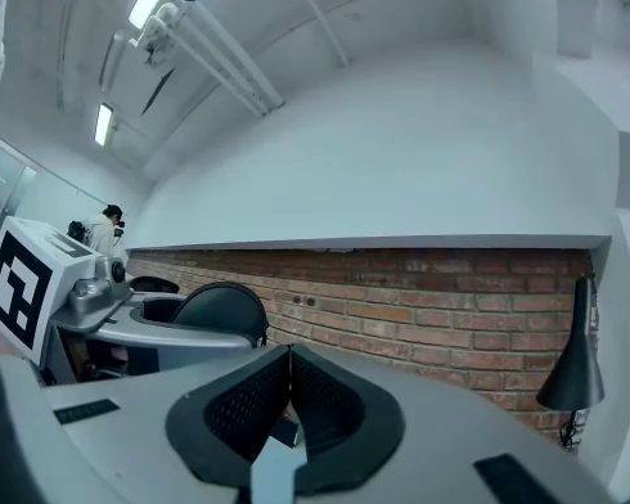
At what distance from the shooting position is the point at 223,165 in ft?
5.268

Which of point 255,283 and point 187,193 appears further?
point 187,193

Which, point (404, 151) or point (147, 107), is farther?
point (147, 107)

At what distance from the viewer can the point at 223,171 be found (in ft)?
5.054

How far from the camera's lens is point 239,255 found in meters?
1.122

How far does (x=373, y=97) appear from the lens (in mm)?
995

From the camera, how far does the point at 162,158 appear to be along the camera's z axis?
106.20 inches

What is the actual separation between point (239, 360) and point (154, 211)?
10.971ft

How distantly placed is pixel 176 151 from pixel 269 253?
301.9 centimetres

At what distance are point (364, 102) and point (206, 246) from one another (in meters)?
1.386

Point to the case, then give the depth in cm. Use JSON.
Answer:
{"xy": [205, 311], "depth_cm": 11.7}

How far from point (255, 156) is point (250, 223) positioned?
2.186 ft

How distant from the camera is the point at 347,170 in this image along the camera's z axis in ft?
2.764

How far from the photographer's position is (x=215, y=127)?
2143 mm

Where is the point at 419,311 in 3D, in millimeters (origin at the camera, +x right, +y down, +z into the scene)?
(338, 188, 579)

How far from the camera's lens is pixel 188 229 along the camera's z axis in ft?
4.674

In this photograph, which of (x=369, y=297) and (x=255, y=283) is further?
(x=255, y=283)

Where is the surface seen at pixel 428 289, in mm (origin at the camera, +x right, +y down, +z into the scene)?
(372, 121, 591)
